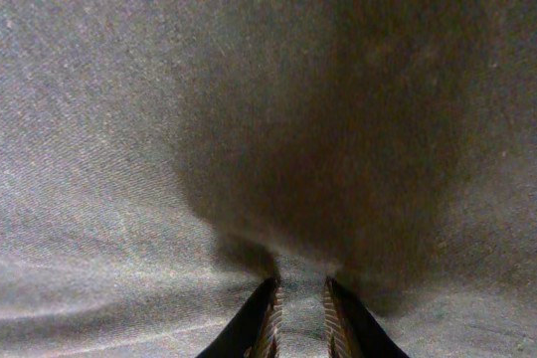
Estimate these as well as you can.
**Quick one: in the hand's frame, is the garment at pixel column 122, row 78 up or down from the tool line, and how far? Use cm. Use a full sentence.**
To bring the jaws onto the garment vertically in the wrist view, the gripper should travel 6.2 cm up.

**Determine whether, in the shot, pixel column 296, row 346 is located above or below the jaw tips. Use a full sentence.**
Pixel column 296, row 346 appears below the jaw tips in the shot.

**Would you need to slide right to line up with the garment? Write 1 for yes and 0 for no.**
0

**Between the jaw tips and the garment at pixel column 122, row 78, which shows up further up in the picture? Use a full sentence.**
The garment at pixel column 122, row 78 is further up in the picture.

